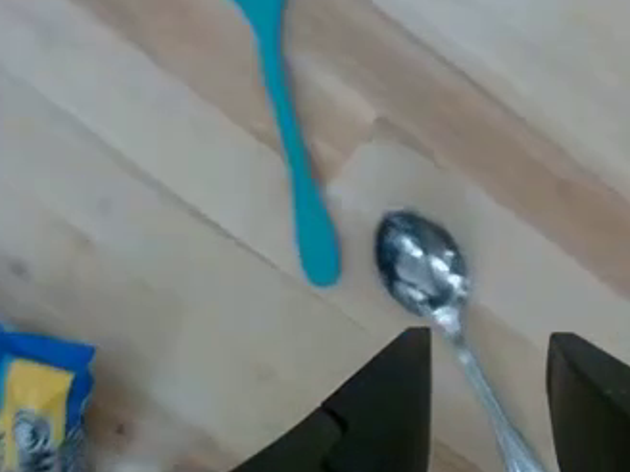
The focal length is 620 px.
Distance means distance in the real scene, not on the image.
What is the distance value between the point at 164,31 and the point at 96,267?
115 mm

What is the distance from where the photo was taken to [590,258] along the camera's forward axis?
0.271 metres

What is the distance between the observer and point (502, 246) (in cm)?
27.9

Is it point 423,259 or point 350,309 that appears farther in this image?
point 350,309

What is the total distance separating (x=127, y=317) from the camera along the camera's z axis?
324 millimetres

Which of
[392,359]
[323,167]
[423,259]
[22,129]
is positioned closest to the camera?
[392,359]

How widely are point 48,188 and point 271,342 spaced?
0.413 feet

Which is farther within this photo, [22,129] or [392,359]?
[22,129]

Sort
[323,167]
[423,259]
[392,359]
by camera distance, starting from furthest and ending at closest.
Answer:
1. [323,167]
2. [423,259]
3. [392,359]

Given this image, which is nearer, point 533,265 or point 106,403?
point 533,265

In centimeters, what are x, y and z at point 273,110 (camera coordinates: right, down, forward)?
(-1.7, -5.6, 29.0)

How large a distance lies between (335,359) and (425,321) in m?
0.048

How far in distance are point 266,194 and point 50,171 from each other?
0.101 meters

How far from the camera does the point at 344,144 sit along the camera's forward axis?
0.286 meters

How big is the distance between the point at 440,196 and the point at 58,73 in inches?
7.13

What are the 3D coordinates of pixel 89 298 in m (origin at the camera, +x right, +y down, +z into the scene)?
(-0.106, 0.031, 0.326)

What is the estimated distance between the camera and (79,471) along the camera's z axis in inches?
12.68

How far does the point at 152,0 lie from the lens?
293 mm

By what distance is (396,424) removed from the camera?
2.71 inches

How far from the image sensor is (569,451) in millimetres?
85

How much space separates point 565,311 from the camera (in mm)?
278

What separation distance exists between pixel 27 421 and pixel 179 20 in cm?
18.4

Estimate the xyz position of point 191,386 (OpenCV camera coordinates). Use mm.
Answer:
(-59, 75, 324)
